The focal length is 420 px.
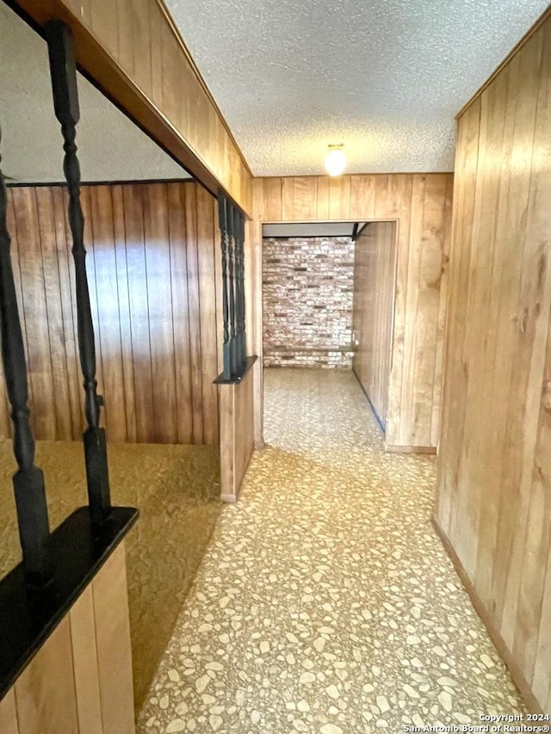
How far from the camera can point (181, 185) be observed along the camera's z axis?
3467 mm

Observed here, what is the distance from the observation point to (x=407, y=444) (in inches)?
144

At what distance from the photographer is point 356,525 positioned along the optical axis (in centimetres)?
254

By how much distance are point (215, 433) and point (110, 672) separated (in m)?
2.69

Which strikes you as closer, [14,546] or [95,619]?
[95,619]

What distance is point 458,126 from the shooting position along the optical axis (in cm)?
224

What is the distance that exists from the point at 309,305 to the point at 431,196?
4341mm

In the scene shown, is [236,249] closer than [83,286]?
No

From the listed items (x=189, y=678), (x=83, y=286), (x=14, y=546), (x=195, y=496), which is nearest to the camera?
(x=83, y=286)

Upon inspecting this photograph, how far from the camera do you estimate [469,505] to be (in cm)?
200

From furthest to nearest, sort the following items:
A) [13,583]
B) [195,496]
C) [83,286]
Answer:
[195,496] → [83,286] → [13,583]

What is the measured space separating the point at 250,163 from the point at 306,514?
8.14 ft

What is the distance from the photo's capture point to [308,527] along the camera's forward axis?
98.9 inches

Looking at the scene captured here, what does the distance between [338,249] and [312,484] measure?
17.4 feet

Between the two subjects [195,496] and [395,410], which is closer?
[195,496]

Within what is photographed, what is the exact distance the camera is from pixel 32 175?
328cm

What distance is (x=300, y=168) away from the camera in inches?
123

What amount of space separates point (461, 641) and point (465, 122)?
7.98 ft

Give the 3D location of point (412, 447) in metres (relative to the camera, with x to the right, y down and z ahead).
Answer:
(1.21, 0.71, 3.66)

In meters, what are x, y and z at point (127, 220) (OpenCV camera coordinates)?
(-1.25, -1.24, 3.53)

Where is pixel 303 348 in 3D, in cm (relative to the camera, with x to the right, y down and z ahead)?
(52, -33, 769)

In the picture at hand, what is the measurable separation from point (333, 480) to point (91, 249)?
2809 mm

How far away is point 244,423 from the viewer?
3.16 metres
